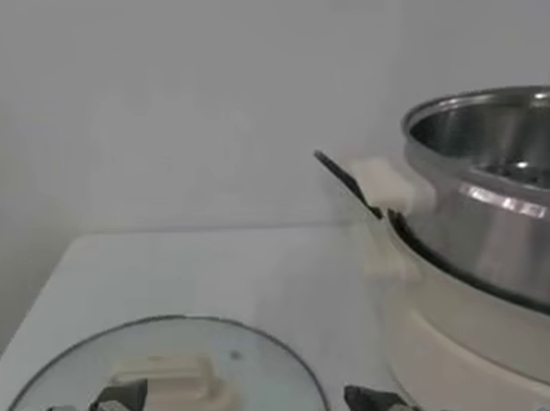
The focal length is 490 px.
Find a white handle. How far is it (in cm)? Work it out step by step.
Position in the image: (395, 189)
Edge pixels: (352, 175), (434, 196)
Apparent span = √((434 - 352)² + (196 - 175)²) = 85 px
True span ≈ 6.6 cm
Distance from the camera = focal length · true span / apparent span = 490 · 6.6 / 85 = 38.0 cm
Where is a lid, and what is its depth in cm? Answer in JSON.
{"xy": [280, 408], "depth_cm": 43.6}
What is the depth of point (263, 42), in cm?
59.3
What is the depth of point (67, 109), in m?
0.638
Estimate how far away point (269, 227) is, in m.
0.724
